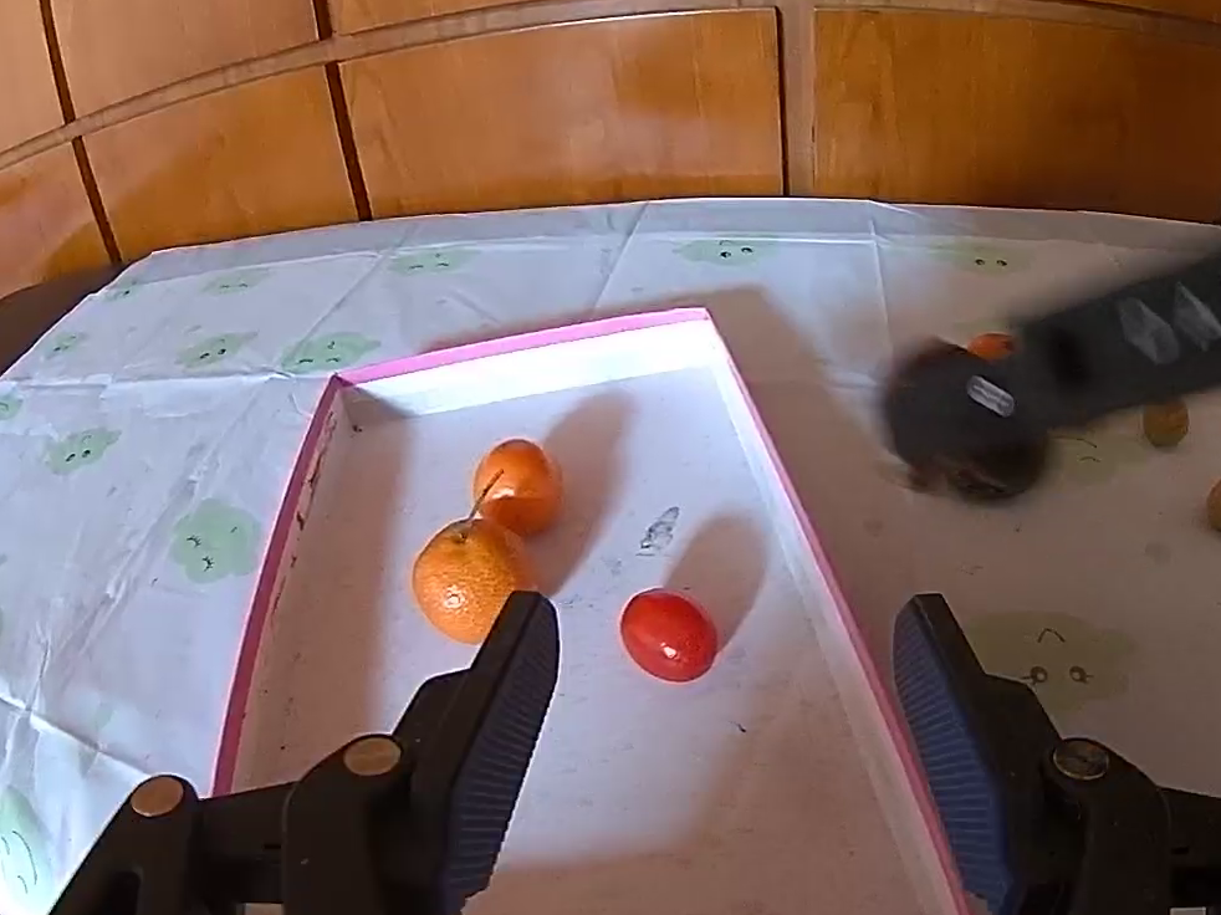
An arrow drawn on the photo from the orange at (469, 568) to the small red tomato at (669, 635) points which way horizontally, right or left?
Right
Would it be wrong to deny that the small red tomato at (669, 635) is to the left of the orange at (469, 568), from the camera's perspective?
No
